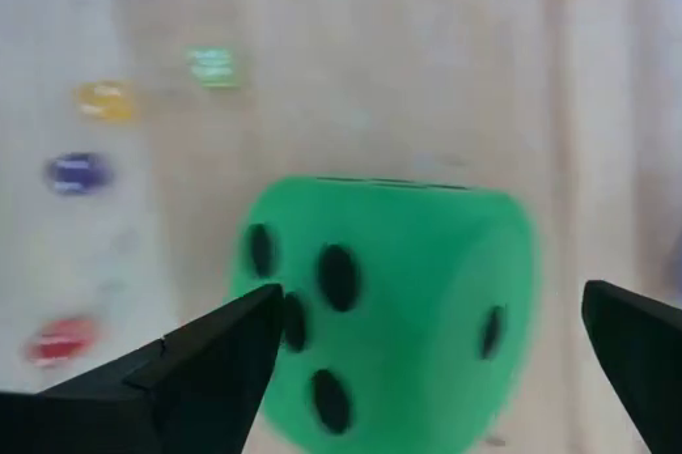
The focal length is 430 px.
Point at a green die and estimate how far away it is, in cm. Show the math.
Location: (211, 59)
Endpoints: (190, 67), (234, 67)
Size in the image = 234 - 190 = 44 px
Actual size ~ 1.7 cm
Depth = focal length * actual size / size in the image = 430 * 1.7 / 44 = 16.6 cm
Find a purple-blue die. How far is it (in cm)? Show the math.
Location: (77, 170)
Endpoints: (79, 153), (79, 194)
Size in the image = 194 - 153 = 41 px
Actual size ~ 1.6 cm
Depth = focal length * actual size / size in the image = 430 * 1.6 / 41 = 16.8 cm
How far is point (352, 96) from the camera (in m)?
0.179
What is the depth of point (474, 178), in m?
0.196
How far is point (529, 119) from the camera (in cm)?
19.7
